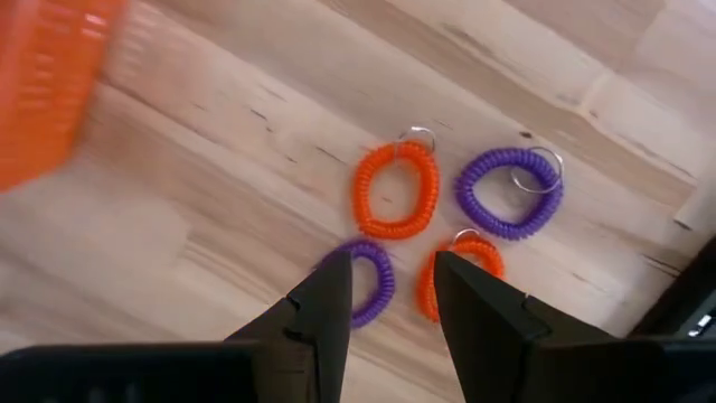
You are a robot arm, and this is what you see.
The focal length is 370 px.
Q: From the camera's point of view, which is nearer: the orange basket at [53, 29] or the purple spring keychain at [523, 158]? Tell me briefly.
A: The orange basket is the nearer one.
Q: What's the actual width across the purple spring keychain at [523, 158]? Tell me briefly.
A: About 5.7 centimeters across.
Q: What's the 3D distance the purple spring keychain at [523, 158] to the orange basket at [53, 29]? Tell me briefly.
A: Just about 21.7 centimeters.
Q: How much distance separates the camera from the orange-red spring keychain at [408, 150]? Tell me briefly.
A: Maybe 19.1 centimeters.
